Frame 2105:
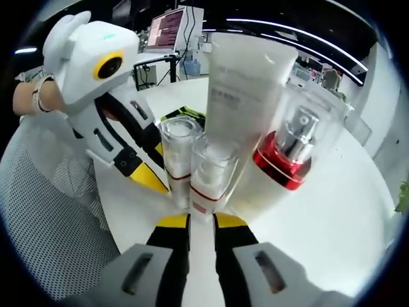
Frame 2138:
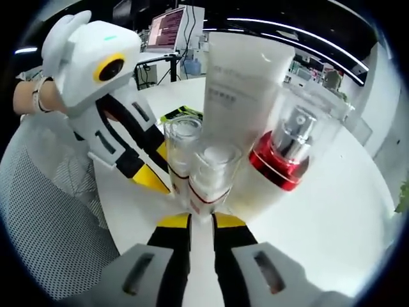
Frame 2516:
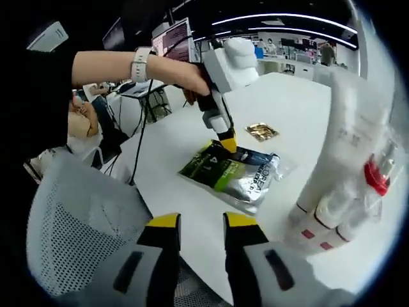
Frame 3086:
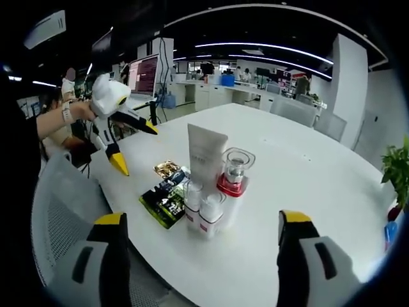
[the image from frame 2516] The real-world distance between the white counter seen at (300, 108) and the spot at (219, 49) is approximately 380 mm.
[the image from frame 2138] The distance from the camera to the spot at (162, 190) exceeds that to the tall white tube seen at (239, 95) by 62 mm.
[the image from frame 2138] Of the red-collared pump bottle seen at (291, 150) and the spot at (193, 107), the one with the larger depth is the spot at (193, 107).
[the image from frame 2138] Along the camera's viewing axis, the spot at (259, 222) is 160 mm out.
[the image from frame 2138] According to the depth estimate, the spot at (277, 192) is 69 mm from the camera.
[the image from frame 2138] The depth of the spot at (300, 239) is 133 mm.
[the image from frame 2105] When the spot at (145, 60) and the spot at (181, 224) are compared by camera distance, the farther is the spot at (145, 60).
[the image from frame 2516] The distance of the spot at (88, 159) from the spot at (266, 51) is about 5524 mm.
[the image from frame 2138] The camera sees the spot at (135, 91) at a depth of 123 mm.
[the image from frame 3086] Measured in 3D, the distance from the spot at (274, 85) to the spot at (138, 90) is 3237 mm.
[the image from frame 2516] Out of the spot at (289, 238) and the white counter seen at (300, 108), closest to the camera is the spot at (289, 238).
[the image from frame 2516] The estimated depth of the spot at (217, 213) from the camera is 179 mm.
